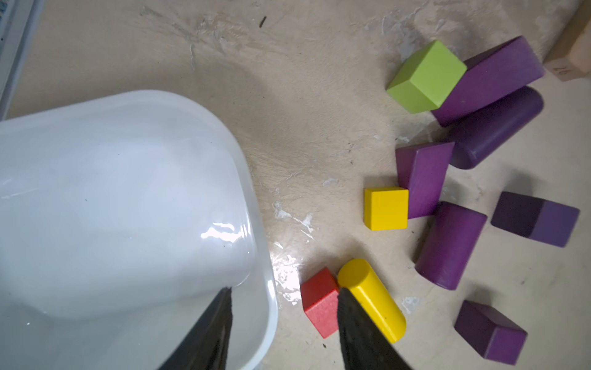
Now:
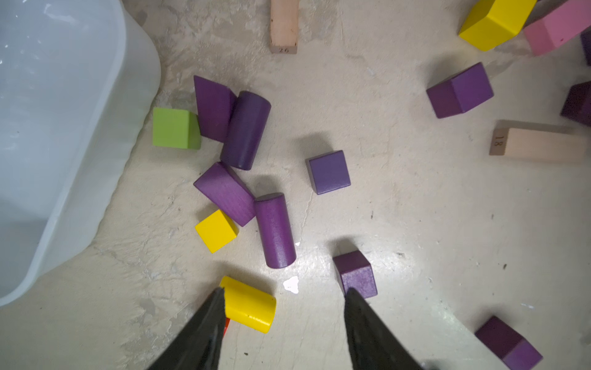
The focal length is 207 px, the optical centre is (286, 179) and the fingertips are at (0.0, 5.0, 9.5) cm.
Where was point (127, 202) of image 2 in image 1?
[303, 120]
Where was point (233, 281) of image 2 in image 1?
[373, 271]
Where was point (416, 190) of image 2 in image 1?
[575, 281]
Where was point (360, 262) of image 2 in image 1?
[513, 325]
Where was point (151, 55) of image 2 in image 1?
out of view
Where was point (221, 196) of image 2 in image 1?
[420, 178]
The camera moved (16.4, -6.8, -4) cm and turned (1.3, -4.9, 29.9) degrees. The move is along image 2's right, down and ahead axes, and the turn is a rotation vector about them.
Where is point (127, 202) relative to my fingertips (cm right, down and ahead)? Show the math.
In image 1: (303, 120)
Lens distortion: small
Corrected for the turn = (303, 120) rotated by (-1.3, 4.9, -29.9) degrees = (289, 119)
Parallax in x = 289 - 127 = 162 px
Pixels from centre = 289 - 286 = 3 px
Depth = (focal length * move right - pixels from centre * move ahead) / parallax = (207 * 16.4 - 3 * (-4)) / 162 = (3394.8 - (-12)) / 162 = 3406.8 / 162 = 21.0 cm
Right of the camera = (x - centre x) * depth / focal length = (127 - 286) * 21.0 / 207 = -16.1 cm
Down from the camera = (y - centre y) * depth / focal length = (202 - 179) * 21.0 / 207 = 2.3 cm
Offset = (right, down, depth) - fingertips = (-16.1, 2.3, 21.0) - (0.0, 5.0, 9.5) = (-16.1, -2.7, 11.5) cm
Is that point where the fingertips would close? no
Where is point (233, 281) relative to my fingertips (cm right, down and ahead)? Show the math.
In image 1: (373, 271)
Lens distortion: small
Corrected for the turn = (373, 271) rotated by (-1.3, 4.9, -29.9) degrees = (433, 217)
Parallax in x = 433 - 233 = 200 px
Pixels from centre = 433 - 286 = 147 px
Depth = (focal length * move right - pixels from centre * move ahead) / parallax = (207 * 16.4 - 147 * (-4)) / 200 = (3394.8 - (-588)) / 200 = 3982.8 / 200 = 19.9 cm
Right of the camera: about -5.0 cm
Down from the camera: about 9.2 cm
Offset = (right, down, depth) - fingertips = (-5.0, 9.2, 19.9) - (0.0, 5.0, 9.5) = (-5.0, 4.2, 10.4) cm
Is that point where the fingertips would close? no
